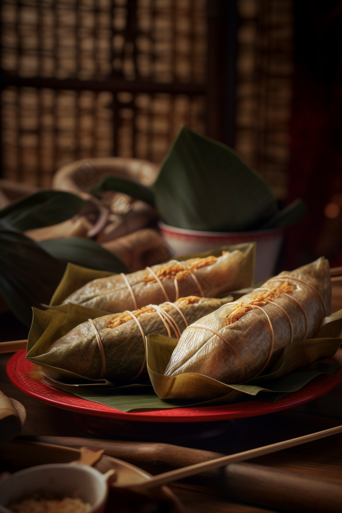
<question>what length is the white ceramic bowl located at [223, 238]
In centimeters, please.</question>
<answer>11.3 cm</answer>
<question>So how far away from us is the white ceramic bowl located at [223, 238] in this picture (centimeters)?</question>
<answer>63.2 cm</answer>
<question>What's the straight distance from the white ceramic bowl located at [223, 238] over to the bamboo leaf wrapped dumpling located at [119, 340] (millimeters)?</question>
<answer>213 mm</answer>
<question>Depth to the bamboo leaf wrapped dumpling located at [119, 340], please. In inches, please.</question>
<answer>17.7 in</answer>
